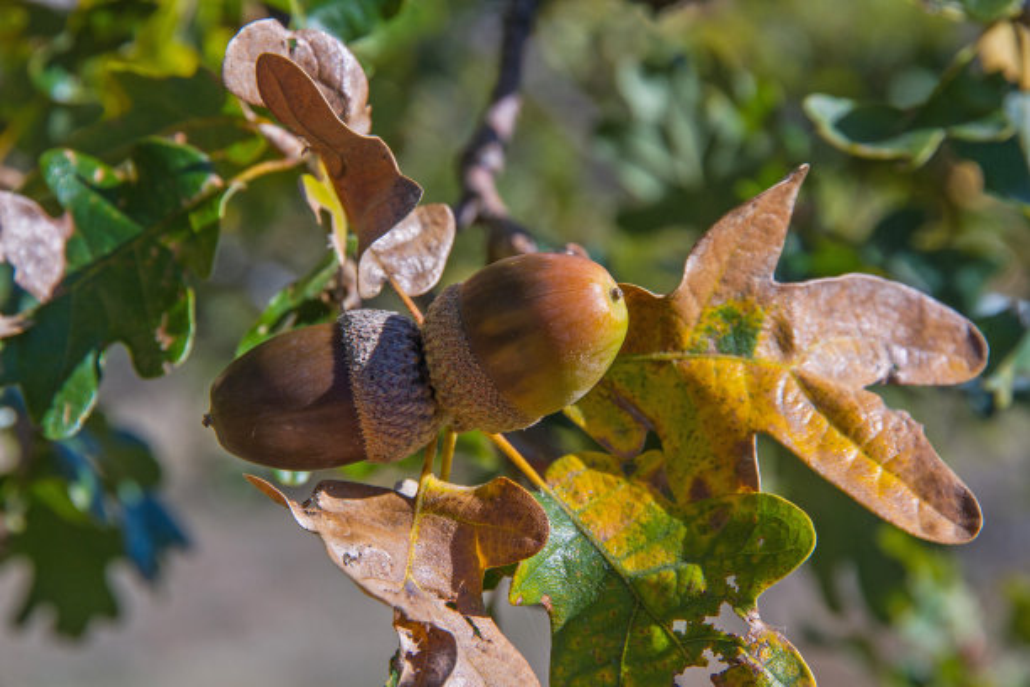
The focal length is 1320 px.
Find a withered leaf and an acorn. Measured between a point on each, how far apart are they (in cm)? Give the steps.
Withered leaf: pixel (786, 376), depth: about 14.9 cm
Acorn: pixel (329, 394), depth: about 14.3 cm
Difference in the image plane: about 5.1 cm
Depth difference = 14.9 - 14.3 = 0.6 cm
Straight-line distance = sqrt(difference in the image plane^2 + depth difference^2) = sqrt(5.1^2 + 0.6^2) = 5.1 cm
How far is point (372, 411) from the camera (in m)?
0.143
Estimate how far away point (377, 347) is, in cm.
14.4
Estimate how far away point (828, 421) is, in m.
0.147
